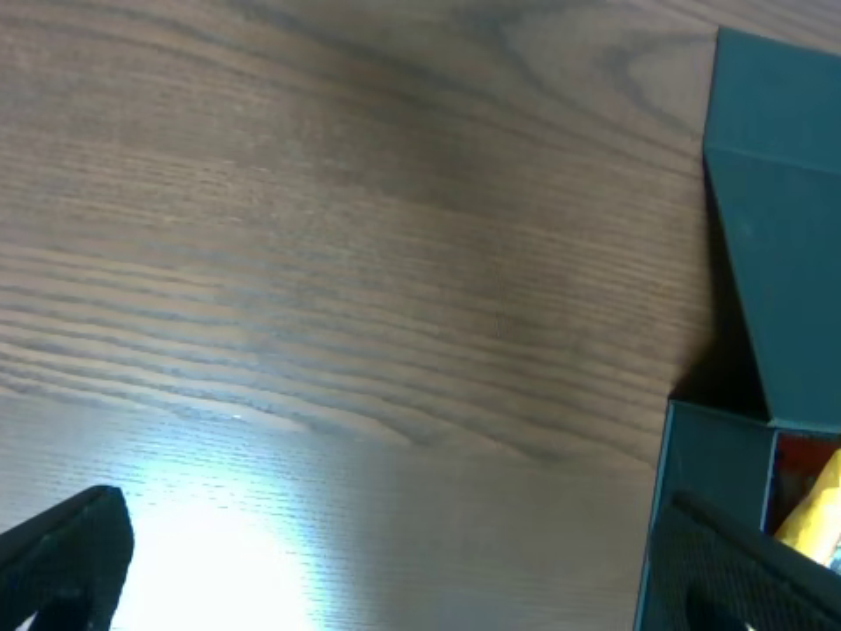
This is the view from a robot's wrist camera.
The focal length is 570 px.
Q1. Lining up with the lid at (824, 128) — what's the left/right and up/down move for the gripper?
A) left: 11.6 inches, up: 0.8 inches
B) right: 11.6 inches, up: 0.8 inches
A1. B

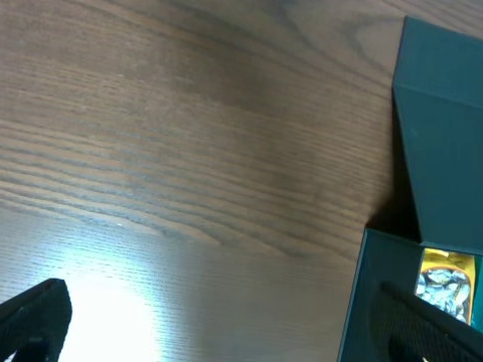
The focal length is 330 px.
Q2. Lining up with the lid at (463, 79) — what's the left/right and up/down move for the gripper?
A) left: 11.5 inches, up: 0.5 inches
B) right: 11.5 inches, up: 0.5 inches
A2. B

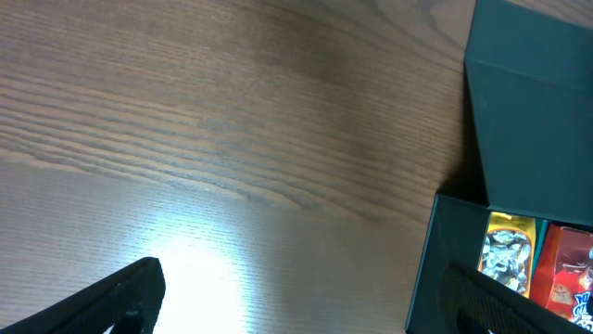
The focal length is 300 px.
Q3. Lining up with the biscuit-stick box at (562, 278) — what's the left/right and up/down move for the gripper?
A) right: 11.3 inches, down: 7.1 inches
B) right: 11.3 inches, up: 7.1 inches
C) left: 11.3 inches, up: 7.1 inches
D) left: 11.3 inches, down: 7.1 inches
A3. A

